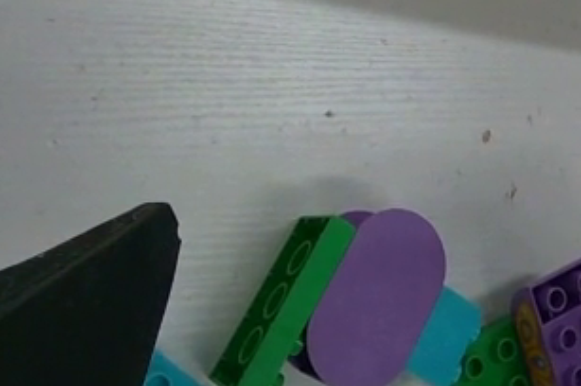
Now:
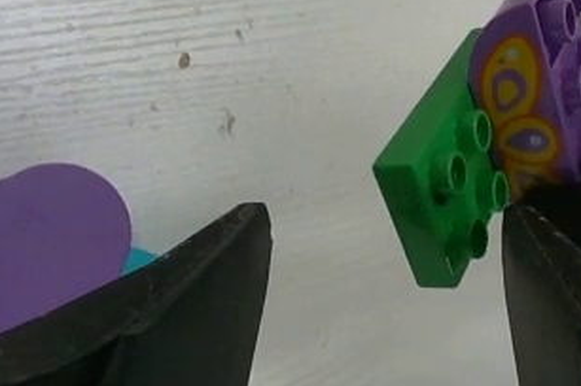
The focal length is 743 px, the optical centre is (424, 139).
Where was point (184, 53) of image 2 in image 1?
[487, 130]
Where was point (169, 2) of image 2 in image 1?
[481, 87]
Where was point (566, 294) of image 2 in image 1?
on the gripper
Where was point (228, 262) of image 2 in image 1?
on the gripper
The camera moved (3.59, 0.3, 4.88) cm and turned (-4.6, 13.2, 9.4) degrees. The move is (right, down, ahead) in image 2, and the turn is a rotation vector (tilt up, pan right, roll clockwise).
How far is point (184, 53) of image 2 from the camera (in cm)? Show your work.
Match in image 1: (487, 130)
Lens distortion: small
Corrected for the turn = (487, 130) rotated by (4.6, -13.2, -9.4) degrees = (308, 74)
Shift in x = 308 - 184 = 124 px
Pixels from centre = 308 - 424 = -116 px
Depth = (focal length * move right - pixels from centre * move ahead) / shift = (743 * 3.59 - (-116) * 4.88) / 124 = (2667.37 - (-566.08)) / 124 = 3233.45 / 124 = 26.1 cm
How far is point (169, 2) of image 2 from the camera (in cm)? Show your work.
Match in image 1: (481, 87)
Lens distortion: small
Corrected for the turn = (481, 87) rotated by (4.6, -13.2, -9.4) degrees = (295, 31)
Shift in x = 295 - 169 = 126 px
Pixels from centre = 295 - 424 = -129 px
Depth = (focal length * move right - pixels from centre * move ahead) / shift = (743 * 3.59 - (-129) * 4.88) / 126 = (2667.37 - (-629.52)) / 126 = 3296.89 / 126 = 26.2 cm
